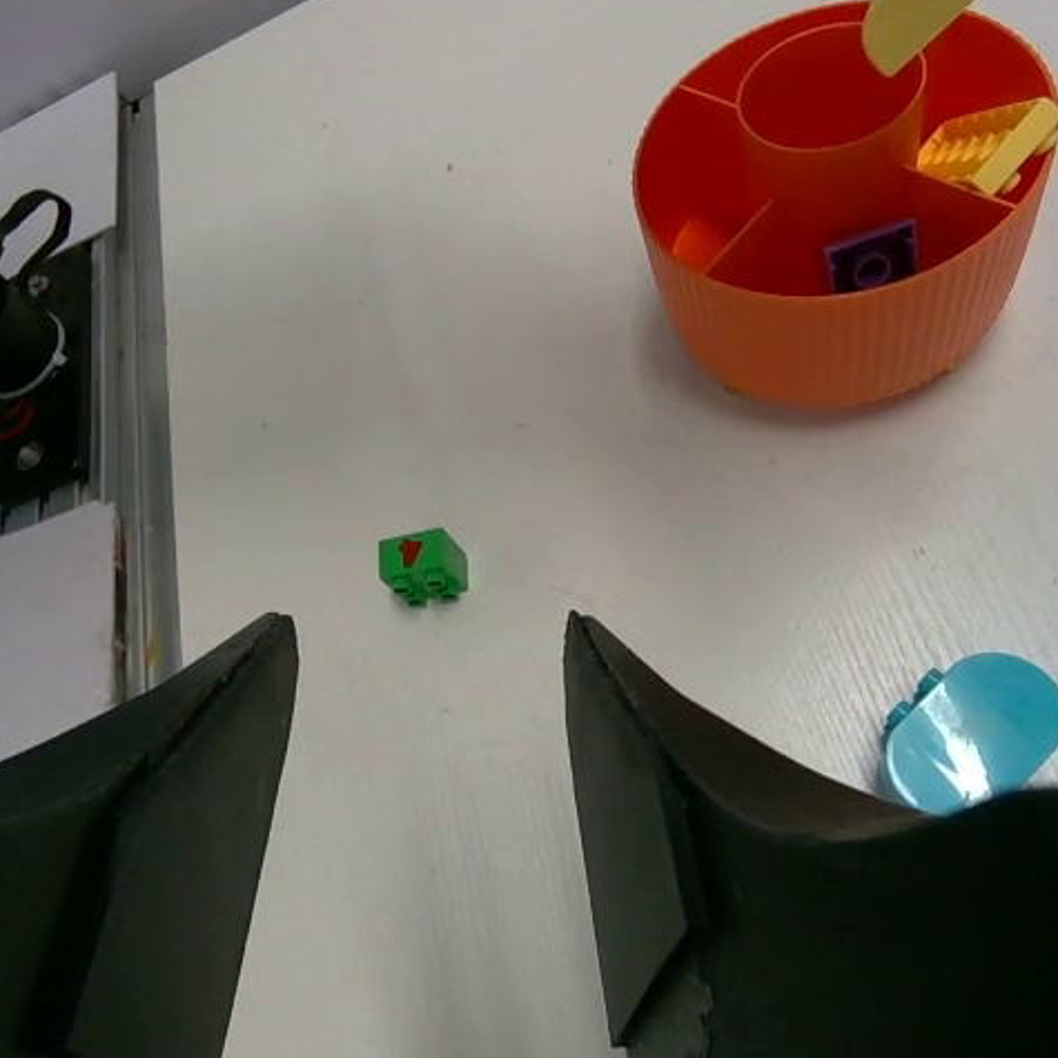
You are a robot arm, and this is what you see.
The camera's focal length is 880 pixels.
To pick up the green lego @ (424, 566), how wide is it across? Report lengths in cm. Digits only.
4.2
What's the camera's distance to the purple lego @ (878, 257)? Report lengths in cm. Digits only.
31.6
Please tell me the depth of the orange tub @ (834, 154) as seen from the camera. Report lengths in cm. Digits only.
29.5
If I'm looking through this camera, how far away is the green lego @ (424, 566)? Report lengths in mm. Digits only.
386
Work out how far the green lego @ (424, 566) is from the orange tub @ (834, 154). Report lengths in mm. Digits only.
223
